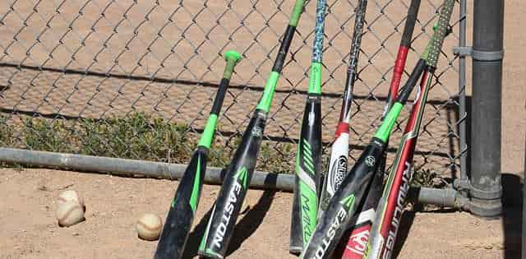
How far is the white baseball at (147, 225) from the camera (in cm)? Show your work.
Edge pixels: (149, 213), (149, 240)
Actual size ≈ 12.4 cm
Size in pixels = 240 − 213 = 27 px
Focal length ≈ 1500 px
Depth = focal length × actual size ÷ size in pixels = 1500 × 12.4 ÷ 27 = 688.9 cm
